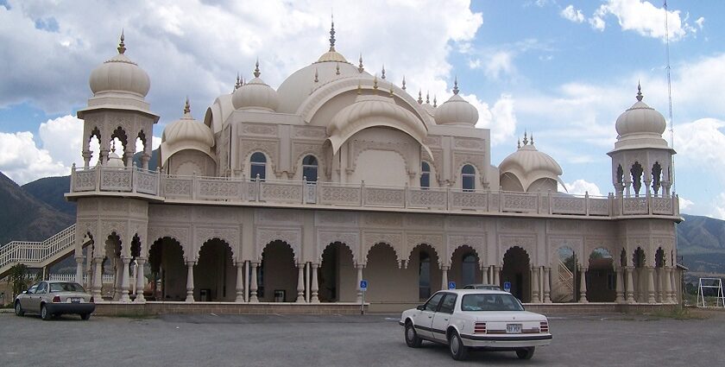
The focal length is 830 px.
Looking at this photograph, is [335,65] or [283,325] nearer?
[283,325]

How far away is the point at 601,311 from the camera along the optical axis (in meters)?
31.3

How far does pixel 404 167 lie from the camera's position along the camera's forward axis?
32.4 m

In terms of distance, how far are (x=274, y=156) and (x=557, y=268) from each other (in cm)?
1374

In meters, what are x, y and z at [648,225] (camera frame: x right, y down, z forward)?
(10.82, 1.60, 31.28)

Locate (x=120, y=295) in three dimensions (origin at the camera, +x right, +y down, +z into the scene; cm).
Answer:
(-755, 350, 2578)

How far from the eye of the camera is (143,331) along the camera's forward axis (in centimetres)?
1920

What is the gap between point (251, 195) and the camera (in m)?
28.0

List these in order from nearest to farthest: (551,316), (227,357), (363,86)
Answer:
(227,357)
(551,316)
(363,86)

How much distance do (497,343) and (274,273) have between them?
61.6 feet

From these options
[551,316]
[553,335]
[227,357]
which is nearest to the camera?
[227,357]

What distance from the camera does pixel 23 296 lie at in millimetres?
22688

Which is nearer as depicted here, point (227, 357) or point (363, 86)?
point (227, 357)

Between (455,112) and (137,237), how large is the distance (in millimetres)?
15647

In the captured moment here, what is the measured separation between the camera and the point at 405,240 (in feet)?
97.3

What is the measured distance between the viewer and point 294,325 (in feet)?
72.7

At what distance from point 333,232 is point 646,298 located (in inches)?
488

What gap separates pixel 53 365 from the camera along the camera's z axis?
12805 mm

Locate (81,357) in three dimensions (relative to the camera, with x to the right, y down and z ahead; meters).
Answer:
(-4.72, 2.91, 13.90)

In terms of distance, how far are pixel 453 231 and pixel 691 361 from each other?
1581 centimetres

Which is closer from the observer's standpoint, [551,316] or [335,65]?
[551,316]

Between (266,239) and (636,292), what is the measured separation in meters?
14.7

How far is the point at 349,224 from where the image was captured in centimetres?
2906
